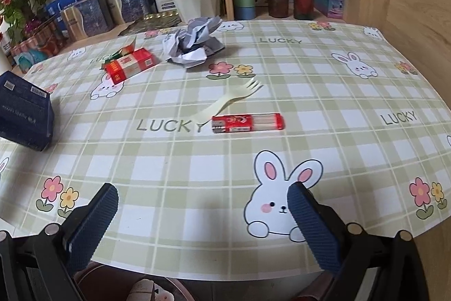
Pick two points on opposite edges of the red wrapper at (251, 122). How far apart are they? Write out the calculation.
Actual size ≈ 8.7 cm
Endpoints: (211, 124), (284, 121)
Apparent size = sqrt((284 - 211)^2 + (124 - 121)^2) = 73 px
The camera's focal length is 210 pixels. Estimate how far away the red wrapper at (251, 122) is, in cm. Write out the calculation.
Distance = focal length * actual size / apparent size = 210 * 8.7 / 73 = 25.0 cm
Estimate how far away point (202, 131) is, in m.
0.255
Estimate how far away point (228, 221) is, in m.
0.175
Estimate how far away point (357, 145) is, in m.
0.204
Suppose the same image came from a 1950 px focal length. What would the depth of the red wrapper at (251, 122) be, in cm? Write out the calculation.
Distance = focal length * actual size / apparent size = 1950 * 8.7 / 73 = 232.4 cm
